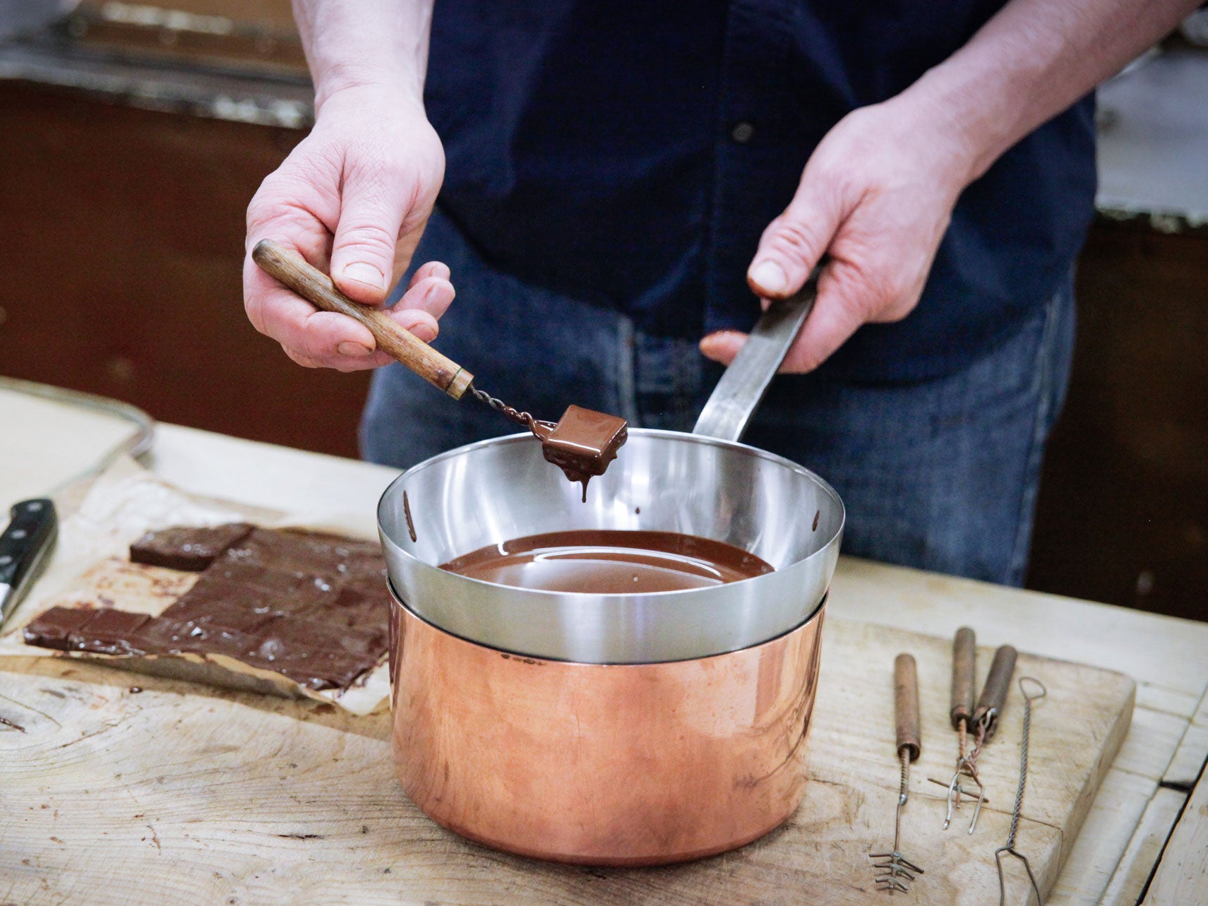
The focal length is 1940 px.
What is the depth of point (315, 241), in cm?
88.1
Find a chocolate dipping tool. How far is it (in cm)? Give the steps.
Pixel: (562, 438)
Edges: (254, 252), (610, 460)
Span in pixels = √((610 − 254)² + (460 − 252)²) = 412 px
True span ≈ 17.9 cm
Depth = focal length × true span / span in pixels = 1940 × 17.9 / 412 = 84.3 cm
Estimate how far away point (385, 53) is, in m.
0.964
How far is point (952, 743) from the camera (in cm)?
87.0
